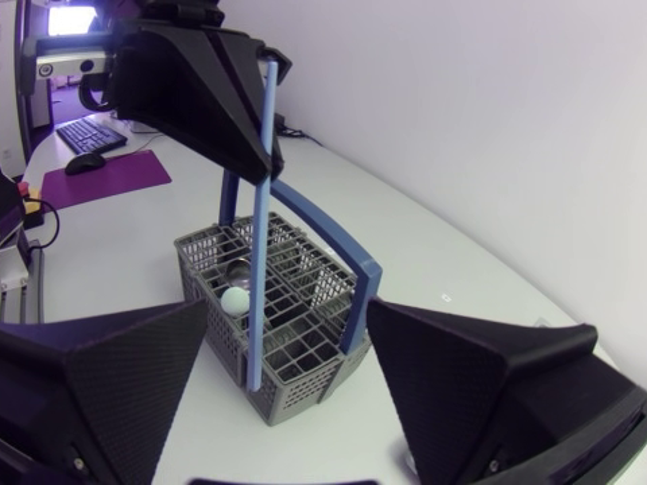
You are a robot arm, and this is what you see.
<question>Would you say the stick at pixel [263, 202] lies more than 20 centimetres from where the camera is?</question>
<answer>no</answer>
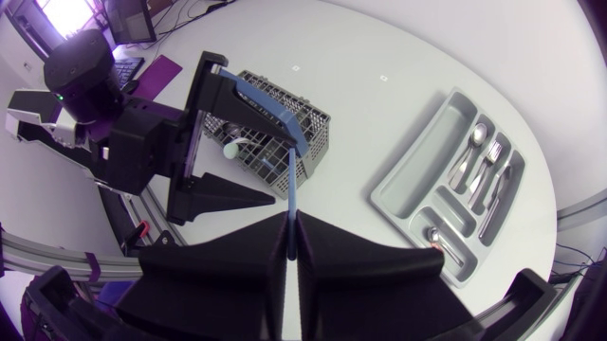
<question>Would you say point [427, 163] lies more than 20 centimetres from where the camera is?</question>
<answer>yes</answer>
